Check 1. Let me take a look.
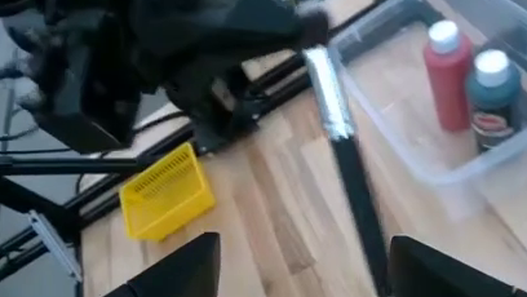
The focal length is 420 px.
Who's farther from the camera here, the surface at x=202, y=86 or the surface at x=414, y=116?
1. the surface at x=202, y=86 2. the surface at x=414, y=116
2
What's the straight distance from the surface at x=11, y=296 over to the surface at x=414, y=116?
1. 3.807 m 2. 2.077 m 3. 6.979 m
2
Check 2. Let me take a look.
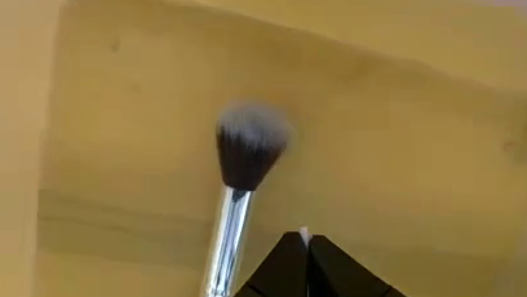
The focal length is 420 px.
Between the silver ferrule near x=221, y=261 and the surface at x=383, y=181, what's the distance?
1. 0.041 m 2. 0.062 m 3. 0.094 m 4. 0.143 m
2
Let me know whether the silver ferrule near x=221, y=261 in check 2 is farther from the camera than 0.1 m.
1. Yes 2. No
1
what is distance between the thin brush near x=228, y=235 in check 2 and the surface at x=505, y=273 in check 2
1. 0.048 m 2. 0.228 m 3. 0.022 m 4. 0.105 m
4
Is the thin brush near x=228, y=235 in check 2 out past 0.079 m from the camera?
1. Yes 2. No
1
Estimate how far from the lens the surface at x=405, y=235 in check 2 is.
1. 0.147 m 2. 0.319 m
1
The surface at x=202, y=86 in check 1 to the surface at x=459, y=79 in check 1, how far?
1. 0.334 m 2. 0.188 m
1
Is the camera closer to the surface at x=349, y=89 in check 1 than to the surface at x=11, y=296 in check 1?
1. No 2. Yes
2
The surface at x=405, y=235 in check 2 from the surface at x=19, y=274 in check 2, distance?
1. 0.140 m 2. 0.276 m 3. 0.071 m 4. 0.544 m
1
